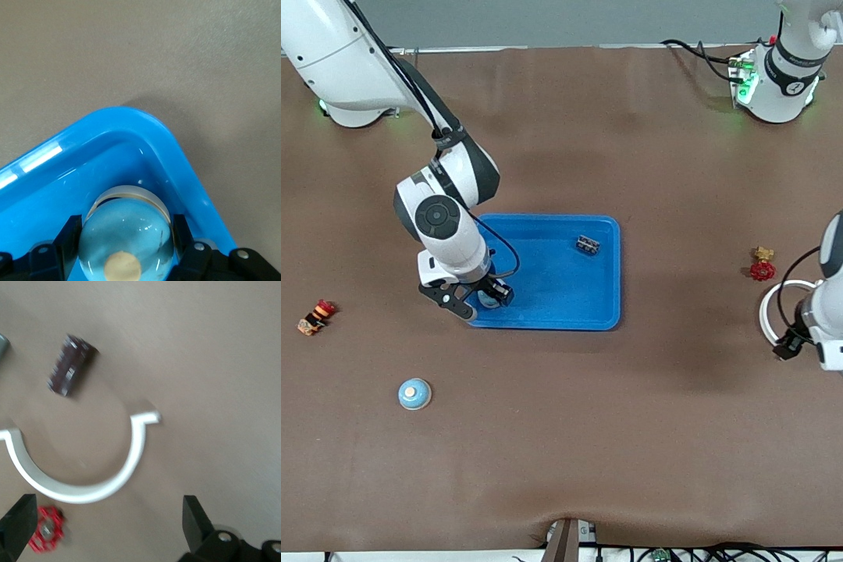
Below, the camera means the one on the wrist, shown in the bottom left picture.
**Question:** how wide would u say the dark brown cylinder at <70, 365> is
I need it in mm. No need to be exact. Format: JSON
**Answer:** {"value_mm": 27}

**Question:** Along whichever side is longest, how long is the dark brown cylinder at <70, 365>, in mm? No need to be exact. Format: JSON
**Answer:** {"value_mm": 62}

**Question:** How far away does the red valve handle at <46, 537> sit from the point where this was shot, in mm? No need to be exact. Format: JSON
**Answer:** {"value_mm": 287}

